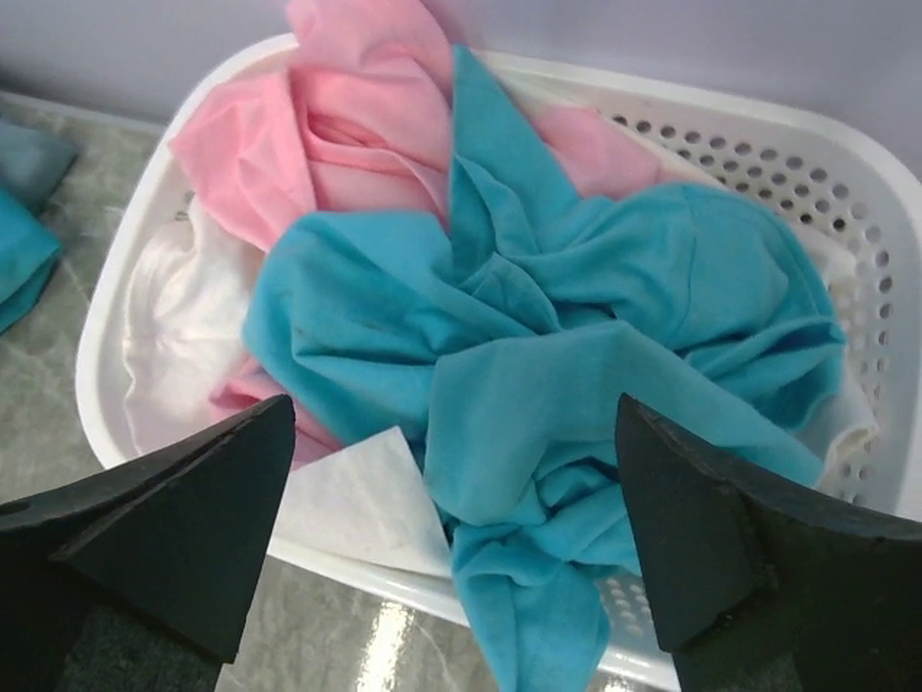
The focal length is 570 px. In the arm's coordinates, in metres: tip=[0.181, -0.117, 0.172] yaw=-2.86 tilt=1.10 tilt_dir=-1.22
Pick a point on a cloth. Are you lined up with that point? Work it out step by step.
Cloth: pixel (369, 303)
Going straight down, the gripper lands at: (479, 428)
Error right in the image ~ -0.050 m
Error up in the image ~ 0.054 m
Image right, in the arm's axes = (cos(yaw), sin(yaw)) = (cos(-2.86), sin(-2.86)) = (-0.961, -0.278)
Image up, in the arm's axes = (-sin(yaw), cos(yaw)) = (0.278, -0.961)
Move = error right * image right + error up * image up = -0.050 * (-0.961, -0.278) + 0.054 * (0.278, -0.961) = (0.063, -0.038) m
New position = tip + move = (0.181, -0.117) + (0.063, -0.038) = (0.244, -0.155) m
Length of the move = sqrt(0.063**2 + (-0.038)**2) = 0.074 m
Lined up (within 0.02 m)? 0.074 >= 0.02, so no
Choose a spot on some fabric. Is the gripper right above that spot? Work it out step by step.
Fabric: pixel (36, 157)
Going straight down, the gripper lands at: (479, 428)
Error right in the image ~ -0.302 m
Error up in the image ~ 0.180 m
Image right, in the arm's axes = (cos(yaw), sin(yaw)) = (cos(-2.86), sin(-2.86)) = (-0.961, -0.278)
Image up, in the arm's axes = (-sin(yaw), cos(yaw)) = (0.278, -0.961)
Move = error right * image right + error up * image up = -0.302 * (-0.961, -0.278) + 0.180 * (0.278, -0.961) = (0.340, -0.089) m
New position = tip + move = (0.181, -0.117) + (0.340, -0.089) = (0.521, -0.206) m
Length of the move = sqrt(0.340**2 + (-0.089)**2) = 0.351 m
Lined up (within 0.02 m)? 0.351 >= 0.02, so no
